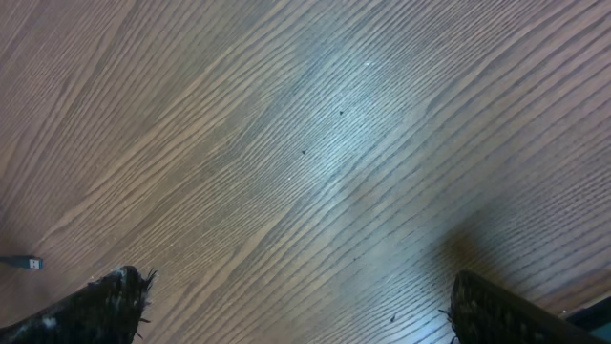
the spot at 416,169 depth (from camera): 11 in
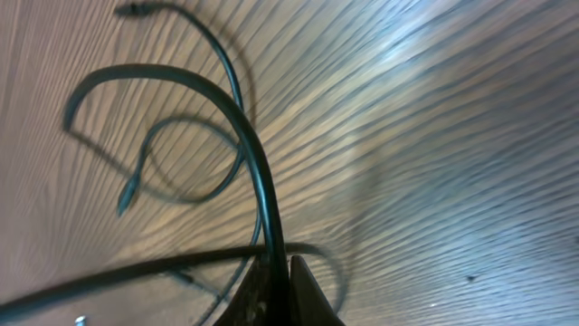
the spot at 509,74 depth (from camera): 5 in
